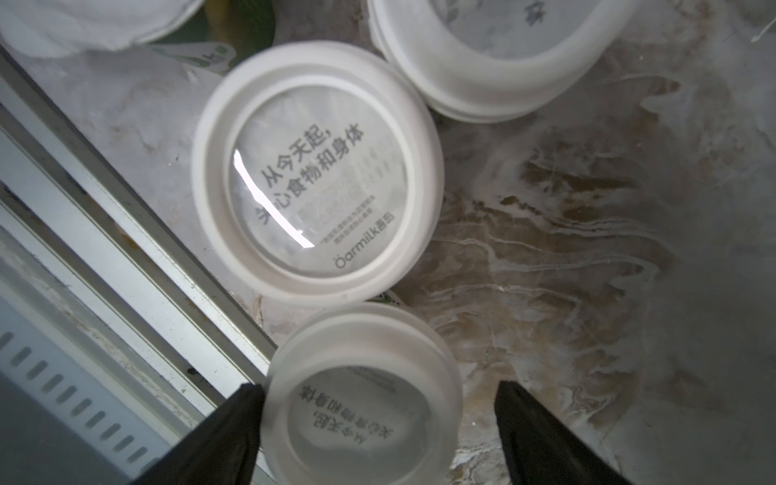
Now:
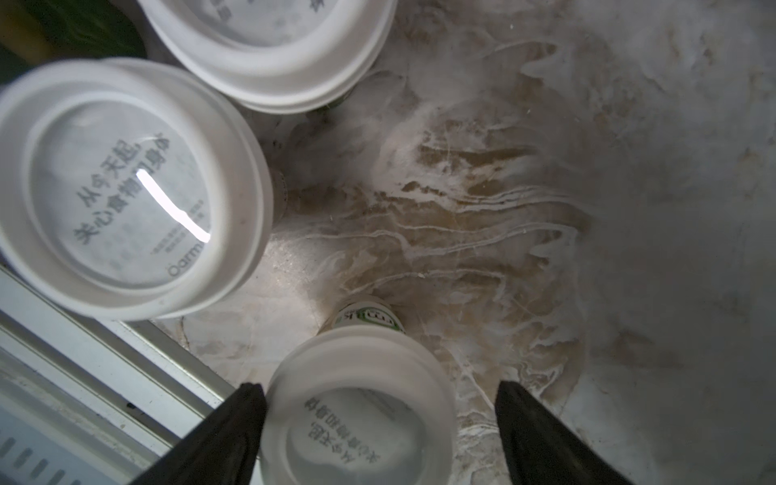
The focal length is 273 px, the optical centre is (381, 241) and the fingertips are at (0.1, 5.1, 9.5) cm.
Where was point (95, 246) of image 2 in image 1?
[272, 227]
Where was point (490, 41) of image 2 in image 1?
[617, 68]
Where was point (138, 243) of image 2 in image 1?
[311, 230]
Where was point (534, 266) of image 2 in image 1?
[610, 296]
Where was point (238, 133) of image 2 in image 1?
[433, 135]
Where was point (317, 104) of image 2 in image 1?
[495, 119]
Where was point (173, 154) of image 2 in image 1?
[366, 147]
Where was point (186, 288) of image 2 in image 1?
[369, 288]
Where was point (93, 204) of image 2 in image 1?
[275, 185]
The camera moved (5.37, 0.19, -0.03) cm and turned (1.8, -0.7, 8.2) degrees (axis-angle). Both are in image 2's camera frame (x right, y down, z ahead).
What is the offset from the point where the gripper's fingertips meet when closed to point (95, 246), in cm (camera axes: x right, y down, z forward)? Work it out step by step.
In image 1: (272, 227)
Lens distortion: small
Corrected for the turn = (272, 227) rotated by (-1.8, 0.7, -8.2) degrees = (276, 251)
Disparity in x = 276 - 95 = 181 px
Pixels from centre = 276 - 381 = -105 px
Depth = (focal length × move right - pixels from centre × move ahead) / disparity = (273 × 5.37 - (-105) × (-0.03)) / 181 = (1466.01 - 3.15) / 181 = 1462.86 / 181 = 8.1 cm
Right of the camera = (x - centre x) × depth / focal length = (95 - 381) × 8.1 / 273 = -8.5 cm
Down from the camera = (y - centre y) × depth / focal length = (246 - 241) × 8.1 / 273 = 0.1 cm
Offset = (right, down, depth) - fingertips = (-8.5, 0.1, 8.1) - (0.1, 5.1, 9.5) = (-8.6, -5.0, -1.4) cm
Would the fingertips close on that exact spot? no
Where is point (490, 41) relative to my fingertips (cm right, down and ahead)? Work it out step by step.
In image 1: (617, 68)
Lens distortion: small
Corrected for the turn = (617, 68) rotated by (-1.8, 0.7, -8.2) degrees = (592, 47)
Disparity in x = 592 - 490 = 102 px
Pixels from centre = 592 - 381 = 211 px
Depth = (focal length × move right - pixels from centre × move ahead) / disparity = (273 × 5.37 - 211 × (-0.03)) / 102 = (1466.01 - (-6.33)) / 102 = 1472.34 / 102 = 14.4 cm
Right of the camera ≈ 5.8 cm
Down from the camera ≈ -9.9 cm
Offset = (right, down, depth) - fingertips = (5.8, -9.9, 14.4) - (0.1, 5.1, 9.5) = (5.7, -15.0, 4.9) cm
Would the fingertips close on that exact spot? no
